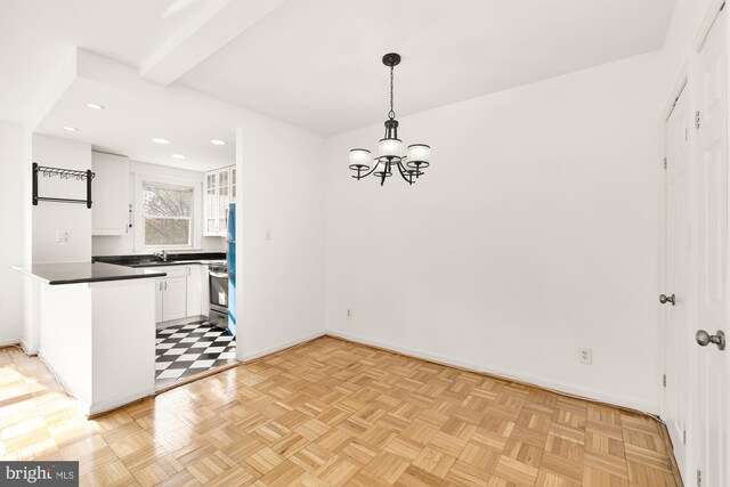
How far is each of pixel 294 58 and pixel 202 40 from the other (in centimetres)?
64

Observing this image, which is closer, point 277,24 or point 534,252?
point 277,24

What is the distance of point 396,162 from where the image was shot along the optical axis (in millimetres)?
2238

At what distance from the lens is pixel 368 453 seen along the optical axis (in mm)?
1972

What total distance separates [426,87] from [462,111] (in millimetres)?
508

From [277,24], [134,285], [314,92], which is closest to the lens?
[277,24]

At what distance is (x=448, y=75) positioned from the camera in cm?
271

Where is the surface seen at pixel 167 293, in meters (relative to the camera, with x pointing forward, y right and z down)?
(4.55, -2.68, 0.68)

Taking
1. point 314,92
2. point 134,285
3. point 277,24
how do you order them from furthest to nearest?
point 314,92 > point 134,285 > point 277,24

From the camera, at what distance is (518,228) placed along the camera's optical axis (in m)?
2.90

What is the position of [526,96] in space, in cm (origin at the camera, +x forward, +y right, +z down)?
(287, 138, -126)

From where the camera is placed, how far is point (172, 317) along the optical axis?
4.61 meters

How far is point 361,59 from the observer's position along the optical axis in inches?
97.7

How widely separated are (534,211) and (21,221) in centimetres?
532

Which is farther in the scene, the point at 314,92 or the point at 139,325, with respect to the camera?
the point at 314,92

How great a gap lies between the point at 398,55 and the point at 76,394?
343cm

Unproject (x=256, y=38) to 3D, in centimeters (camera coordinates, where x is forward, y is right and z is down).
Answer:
(221, -72, -135)

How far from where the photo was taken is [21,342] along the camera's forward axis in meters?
3.77

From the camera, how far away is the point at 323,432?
7.10 feet

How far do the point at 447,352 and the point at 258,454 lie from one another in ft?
6.55

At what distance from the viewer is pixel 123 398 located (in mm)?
2443

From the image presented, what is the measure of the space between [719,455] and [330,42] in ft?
9.06

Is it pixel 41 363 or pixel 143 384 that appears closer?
pixel 143 384
